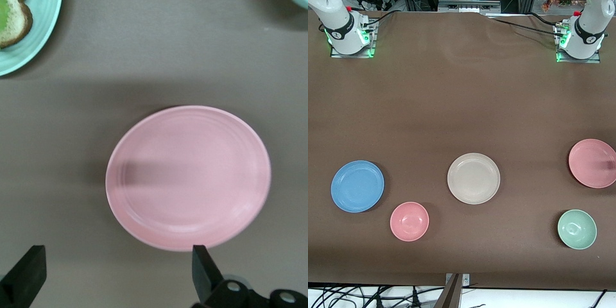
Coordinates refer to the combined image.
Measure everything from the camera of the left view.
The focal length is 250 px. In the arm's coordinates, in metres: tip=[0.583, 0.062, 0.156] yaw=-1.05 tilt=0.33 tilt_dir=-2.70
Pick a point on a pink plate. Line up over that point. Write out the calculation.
Pink plate: pixel (188, 176)
Spot straight below the gripper: (129, 155)
Offset right in the image ~ 0.075 m
Offset up in the image ~ -0.032 m
Image right, in the arm's axes = (cos(yaw), sin(yaw)) = (cos(-1.05), sin(-1.05)) = (0.498, -0.867)
Image up, in the arm's axes = (-sin(yaw), cos(yaw)) = (0.867, 0.498)
Move = offset right * image right + offset up * image up = 0.075 * (0.498, -0.867) + (-0.032) * (0.867, 0.498) = (0.010, -0.081) m
New position = tip + move = (0.583, 0.062) + (0.010, -0.081) = (0.593, -0.019) m
Length of the move = sqrt(0.010**2 + (-0.081)**2) = 0.082 m
Already lined up (within 0.02 m)? 0.082 >= 0.02, so no
